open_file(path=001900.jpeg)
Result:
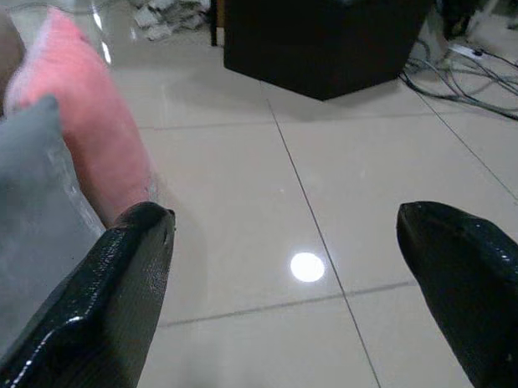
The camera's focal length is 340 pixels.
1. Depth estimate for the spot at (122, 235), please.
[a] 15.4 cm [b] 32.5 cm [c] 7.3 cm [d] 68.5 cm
[c]
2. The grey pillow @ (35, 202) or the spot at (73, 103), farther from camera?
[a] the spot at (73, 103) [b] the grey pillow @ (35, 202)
[a]
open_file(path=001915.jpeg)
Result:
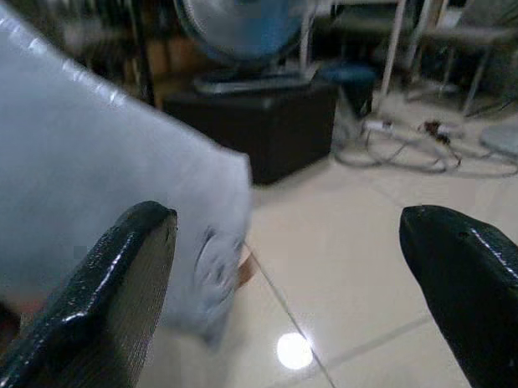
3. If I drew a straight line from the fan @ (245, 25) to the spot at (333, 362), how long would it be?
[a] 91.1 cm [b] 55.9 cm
[a]
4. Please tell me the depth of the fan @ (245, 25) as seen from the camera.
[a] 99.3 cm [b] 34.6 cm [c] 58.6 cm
[a]
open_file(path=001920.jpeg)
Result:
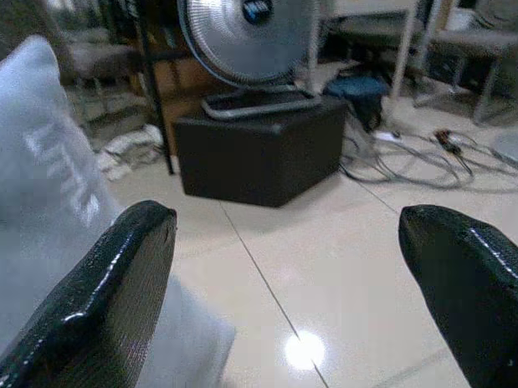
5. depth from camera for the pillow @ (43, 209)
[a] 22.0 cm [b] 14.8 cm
[a]
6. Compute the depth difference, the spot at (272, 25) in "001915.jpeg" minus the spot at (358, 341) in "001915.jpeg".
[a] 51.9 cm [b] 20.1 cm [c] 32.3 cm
[c]
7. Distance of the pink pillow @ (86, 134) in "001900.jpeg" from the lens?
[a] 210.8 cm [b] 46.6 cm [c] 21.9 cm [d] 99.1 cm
[b]
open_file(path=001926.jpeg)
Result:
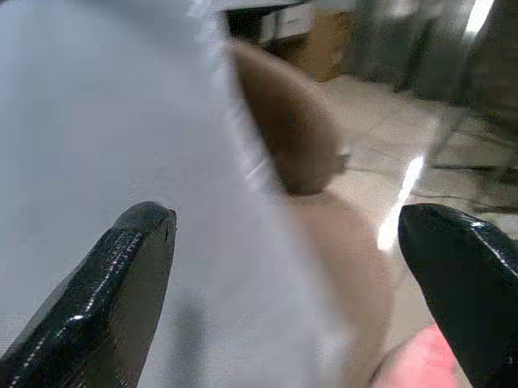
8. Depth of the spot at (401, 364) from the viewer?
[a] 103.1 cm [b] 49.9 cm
[b]
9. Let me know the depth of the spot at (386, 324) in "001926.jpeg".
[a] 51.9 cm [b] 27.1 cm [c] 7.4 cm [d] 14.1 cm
[a]
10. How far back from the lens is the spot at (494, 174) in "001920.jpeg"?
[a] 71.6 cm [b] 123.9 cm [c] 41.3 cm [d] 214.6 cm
[b]
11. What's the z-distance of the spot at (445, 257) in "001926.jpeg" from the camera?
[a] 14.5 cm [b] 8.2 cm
[b]
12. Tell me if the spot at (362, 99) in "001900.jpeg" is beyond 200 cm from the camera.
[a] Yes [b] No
[b]
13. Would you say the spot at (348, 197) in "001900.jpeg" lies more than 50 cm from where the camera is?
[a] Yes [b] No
[a]
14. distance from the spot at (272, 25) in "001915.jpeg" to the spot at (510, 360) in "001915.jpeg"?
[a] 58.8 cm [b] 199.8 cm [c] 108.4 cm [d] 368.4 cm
[c]
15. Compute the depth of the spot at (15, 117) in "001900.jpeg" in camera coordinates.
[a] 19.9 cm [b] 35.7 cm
[b]
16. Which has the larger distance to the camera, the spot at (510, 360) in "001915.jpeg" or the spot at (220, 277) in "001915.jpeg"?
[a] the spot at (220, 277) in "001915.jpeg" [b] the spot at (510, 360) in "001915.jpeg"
[a]
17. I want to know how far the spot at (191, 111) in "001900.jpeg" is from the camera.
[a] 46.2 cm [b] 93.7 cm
[b]
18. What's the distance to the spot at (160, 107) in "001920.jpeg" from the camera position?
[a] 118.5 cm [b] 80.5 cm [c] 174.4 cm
[a]
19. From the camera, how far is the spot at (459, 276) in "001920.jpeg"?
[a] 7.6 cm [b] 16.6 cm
[a]
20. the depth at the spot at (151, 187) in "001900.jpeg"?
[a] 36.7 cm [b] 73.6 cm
[b]
